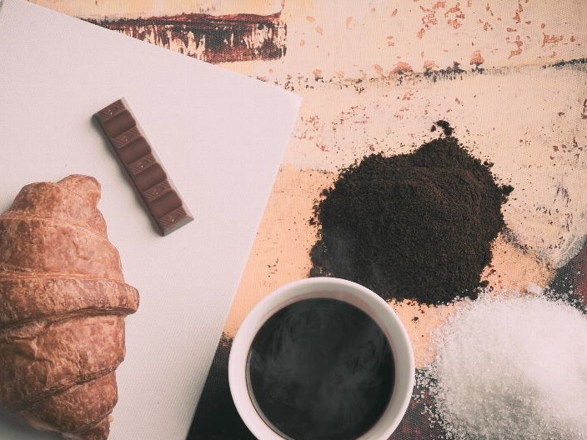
Looking at the chocolate bar segment, how wide is it? Reply in plain English.
My estimate is 1.9 cm.
Looking at the pile of ground coffee at (410, 223), how wide is it? Reply in plain English.
My estimate is 11.5 cm.
Please tell me the depth of the croissant as seen from the camera. Reply in plain English.
28.2 cm from the camera.
